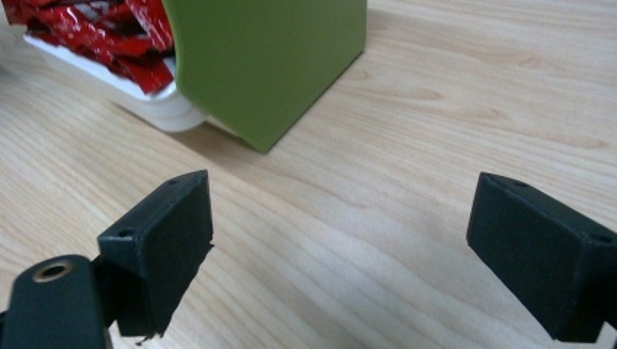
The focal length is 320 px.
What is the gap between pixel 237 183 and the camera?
0.17 meters

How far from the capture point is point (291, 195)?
0.534 ft

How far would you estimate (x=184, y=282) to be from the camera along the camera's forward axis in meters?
0.08

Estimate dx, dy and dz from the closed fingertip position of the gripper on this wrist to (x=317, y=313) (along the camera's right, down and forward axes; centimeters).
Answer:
(-0.5, 4.9, 1.4)

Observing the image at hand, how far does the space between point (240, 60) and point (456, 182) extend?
0.12 meters

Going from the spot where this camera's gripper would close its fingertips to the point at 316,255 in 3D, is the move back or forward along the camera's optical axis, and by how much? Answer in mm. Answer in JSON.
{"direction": "forward", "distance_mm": 29}

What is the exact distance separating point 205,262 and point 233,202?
0.109 feet

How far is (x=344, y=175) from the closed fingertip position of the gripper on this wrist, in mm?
56

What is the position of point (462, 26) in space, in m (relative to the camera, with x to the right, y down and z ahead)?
(0.119, -0.114, 0.244)

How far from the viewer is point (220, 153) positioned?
0.613ft

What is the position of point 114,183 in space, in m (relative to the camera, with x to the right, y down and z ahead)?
(-0.112, 0.006, 0.182)

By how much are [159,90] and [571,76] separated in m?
0.23

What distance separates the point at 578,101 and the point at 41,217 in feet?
1.01

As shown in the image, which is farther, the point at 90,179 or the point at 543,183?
the point at 90,179

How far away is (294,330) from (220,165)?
0.326ft

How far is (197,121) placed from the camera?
0.14 meters

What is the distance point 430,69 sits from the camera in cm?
21.5

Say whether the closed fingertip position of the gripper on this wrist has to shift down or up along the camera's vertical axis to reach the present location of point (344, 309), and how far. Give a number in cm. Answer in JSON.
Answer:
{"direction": "down", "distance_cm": 4.7}

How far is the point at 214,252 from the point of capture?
14.8 centimetres

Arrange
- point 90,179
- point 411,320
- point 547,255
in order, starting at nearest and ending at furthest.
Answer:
point 547,255 → point 411,320 → point 90,179

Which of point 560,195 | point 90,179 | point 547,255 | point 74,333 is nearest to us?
point 74,333

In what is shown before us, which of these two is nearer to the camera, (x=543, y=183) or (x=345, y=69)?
(x=543, y=183)

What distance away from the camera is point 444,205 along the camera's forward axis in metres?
0.15

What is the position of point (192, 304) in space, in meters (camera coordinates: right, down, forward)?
(-0.049, 0.056, 0.134)

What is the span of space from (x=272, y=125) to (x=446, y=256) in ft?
0.35

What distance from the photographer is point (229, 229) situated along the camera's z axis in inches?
6.09
